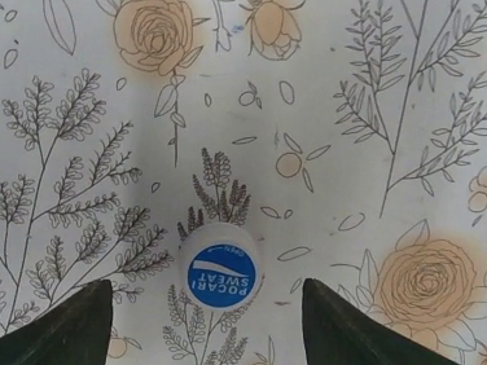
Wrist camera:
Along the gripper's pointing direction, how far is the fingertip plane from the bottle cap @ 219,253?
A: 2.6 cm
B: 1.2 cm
A

